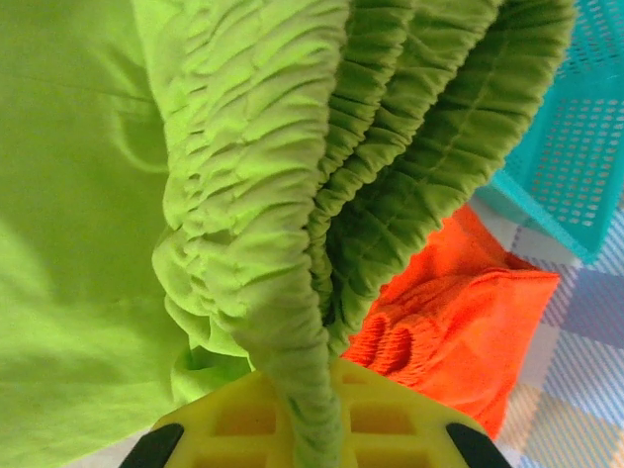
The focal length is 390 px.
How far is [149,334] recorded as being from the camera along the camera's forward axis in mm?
219

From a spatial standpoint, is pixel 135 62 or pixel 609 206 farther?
pixel 609 206

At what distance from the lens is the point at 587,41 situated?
0.451m

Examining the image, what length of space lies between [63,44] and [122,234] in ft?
0.318

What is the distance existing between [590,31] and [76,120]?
521mm

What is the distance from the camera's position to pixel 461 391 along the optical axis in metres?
0.355

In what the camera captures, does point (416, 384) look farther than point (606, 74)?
No

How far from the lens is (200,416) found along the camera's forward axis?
65 millimetres

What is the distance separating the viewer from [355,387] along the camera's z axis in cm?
7.5

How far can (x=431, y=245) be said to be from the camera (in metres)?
0.341

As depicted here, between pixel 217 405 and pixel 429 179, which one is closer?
pixel 217 405

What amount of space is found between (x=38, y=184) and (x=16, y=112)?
3.4 cm

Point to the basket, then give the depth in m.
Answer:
(578, 144), 0.509 m

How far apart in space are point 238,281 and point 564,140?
0.586 metres

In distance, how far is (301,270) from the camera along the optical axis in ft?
0.221

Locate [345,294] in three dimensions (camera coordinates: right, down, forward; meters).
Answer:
(0.008, 0.015, 0.097)

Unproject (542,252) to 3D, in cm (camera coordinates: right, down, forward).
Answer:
(33.8, 2.8, 57.1)

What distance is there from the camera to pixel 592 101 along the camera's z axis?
0.509 metres

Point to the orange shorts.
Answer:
(469, 313)

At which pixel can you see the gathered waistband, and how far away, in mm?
(291, 253), 67 mm
